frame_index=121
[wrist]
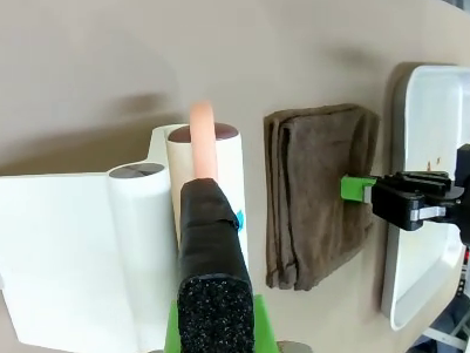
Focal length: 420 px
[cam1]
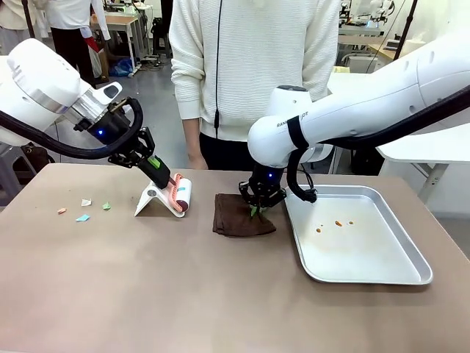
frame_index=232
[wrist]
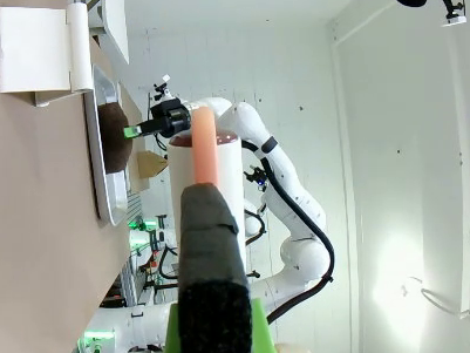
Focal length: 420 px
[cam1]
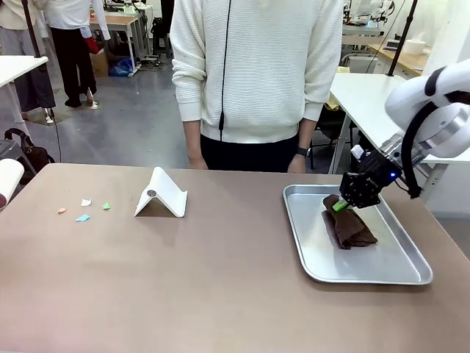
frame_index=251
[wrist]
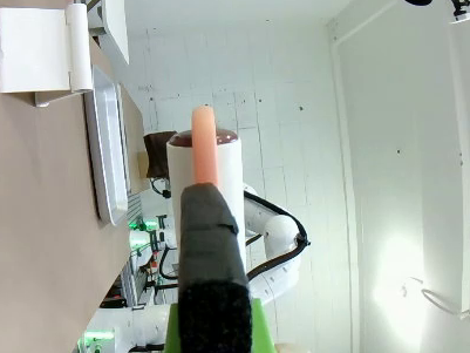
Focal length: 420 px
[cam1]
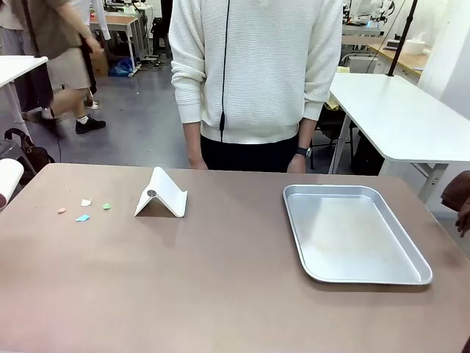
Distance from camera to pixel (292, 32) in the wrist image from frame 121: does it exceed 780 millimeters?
no
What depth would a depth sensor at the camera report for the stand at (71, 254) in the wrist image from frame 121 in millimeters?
190 millimeters
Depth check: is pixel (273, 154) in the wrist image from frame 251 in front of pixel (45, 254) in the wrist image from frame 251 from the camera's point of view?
no
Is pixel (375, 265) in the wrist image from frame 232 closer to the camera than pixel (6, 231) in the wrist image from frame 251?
no
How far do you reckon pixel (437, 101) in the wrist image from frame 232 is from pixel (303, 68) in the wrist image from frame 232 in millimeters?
1997 millimeters
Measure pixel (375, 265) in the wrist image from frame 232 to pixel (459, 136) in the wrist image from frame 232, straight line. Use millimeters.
1787 millimeters
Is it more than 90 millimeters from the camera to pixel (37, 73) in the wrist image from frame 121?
yes
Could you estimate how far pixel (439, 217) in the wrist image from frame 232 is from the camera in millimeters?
2704 millimeters
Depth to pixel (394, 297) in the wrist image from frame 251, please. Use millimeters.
3416 millimeters
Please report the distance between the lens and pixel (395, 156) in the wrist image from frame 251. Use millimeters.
3322 millimeters
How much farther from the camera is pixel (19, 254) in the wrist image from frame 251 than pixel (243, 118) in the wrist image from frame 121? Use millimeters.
104 millimeters
